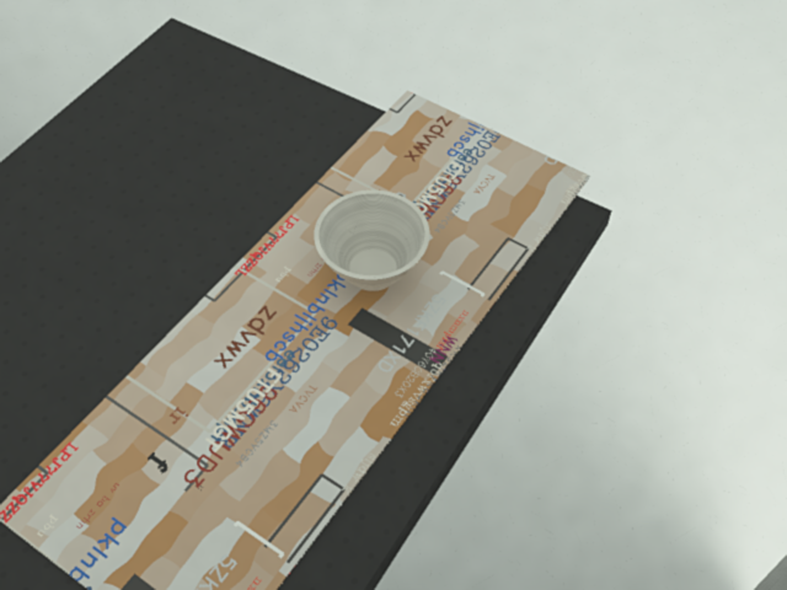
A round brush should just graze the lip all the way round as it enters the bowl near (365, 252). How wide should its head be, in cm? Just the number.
9.6
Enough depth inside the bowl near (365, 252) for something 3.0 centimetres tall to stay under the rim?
yes
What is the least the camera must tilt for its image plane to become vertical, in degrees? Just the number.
54
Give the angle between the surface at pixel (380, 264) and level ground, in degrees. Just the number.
0
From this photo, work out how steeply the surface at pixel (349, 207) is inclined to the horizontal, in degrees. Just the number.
68
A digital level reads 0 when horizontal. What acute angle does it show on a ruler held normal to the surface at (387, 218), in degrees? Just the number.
27
